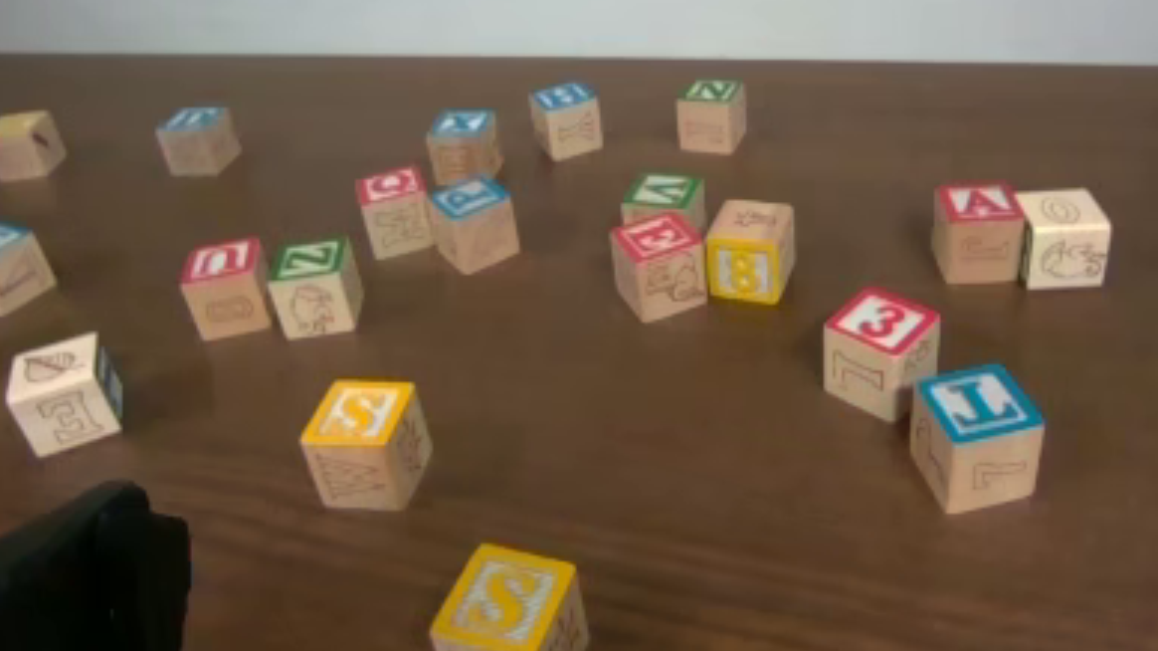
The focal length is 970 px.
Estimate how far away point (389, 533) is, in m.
0.320
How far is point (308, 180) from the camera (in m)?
0.548
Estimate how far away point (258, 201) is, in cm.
53.2
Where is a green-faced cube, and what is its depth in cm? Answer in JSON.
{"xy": [311, 276], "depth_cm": 40.6}
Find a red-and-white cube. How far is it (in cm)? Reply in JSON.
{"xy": [881, 329], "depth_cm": 33.8}
